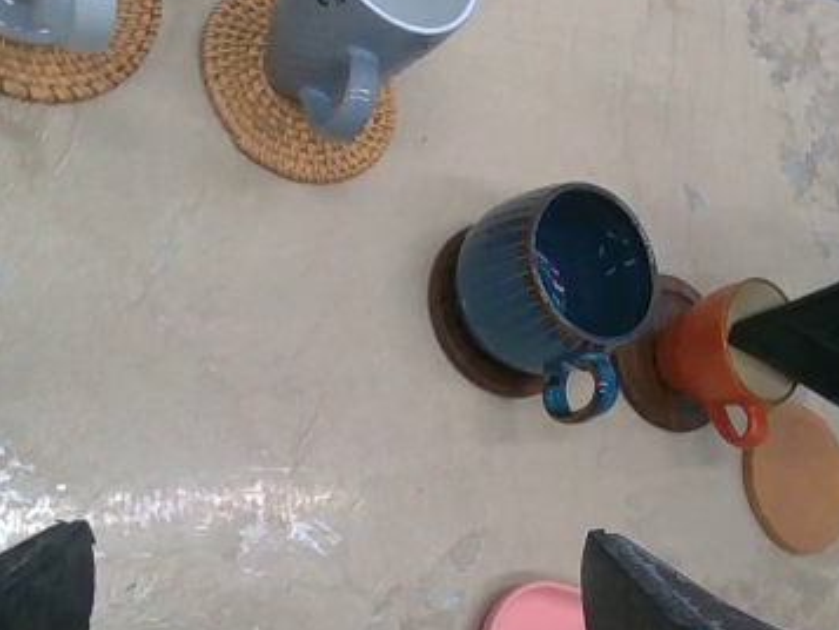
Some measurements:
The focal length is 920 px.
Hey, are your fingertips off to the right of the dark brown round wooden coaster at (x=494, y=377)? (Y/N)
N

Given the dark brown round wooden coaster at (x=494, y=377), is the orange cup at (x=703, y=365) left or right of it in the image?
right

